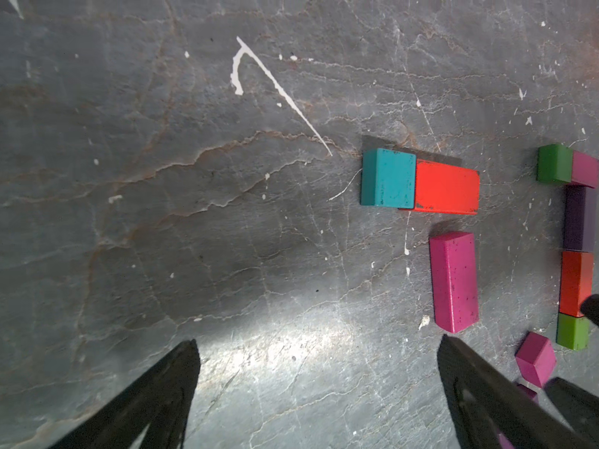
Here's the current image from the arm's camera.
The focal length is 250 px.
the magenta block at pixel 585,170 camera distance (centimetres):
22.4
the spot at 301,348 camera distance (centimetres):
14.1
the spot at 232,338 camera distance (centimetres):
12.7
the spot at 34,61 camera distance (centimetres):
9.6
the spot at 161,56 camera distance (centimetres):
10.9
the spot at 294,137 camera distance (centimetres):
13.2
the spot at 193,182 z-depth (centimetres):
11.7
